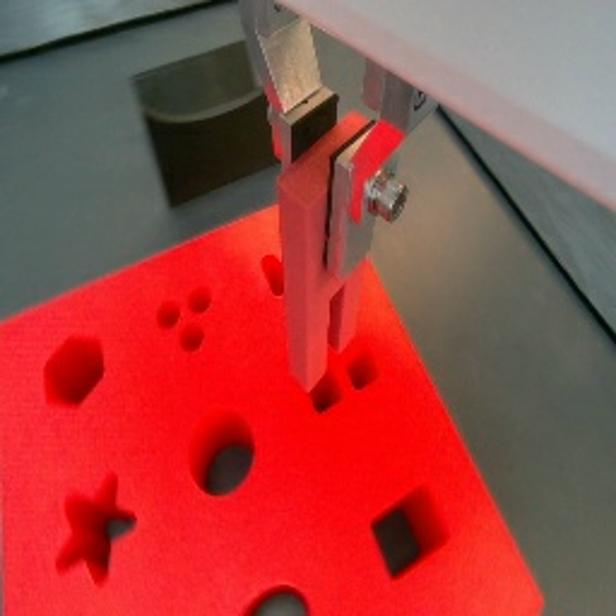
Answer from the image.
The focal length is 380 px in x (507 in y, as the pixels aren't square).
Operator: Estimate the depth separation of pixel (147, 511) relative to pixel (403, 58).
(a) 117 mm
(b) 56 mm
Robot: (a) 117 mm
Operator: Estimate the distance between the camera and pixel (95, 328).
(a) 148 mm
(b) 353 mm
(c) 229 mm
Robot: (c) 229 mm
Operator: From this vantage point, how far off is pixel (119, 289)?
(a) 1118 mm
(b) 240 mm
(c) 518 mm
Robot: (b) 240 mm
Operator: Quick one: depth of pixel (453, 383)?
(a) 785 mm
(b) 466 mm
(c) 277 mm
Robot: (c) 277 mm
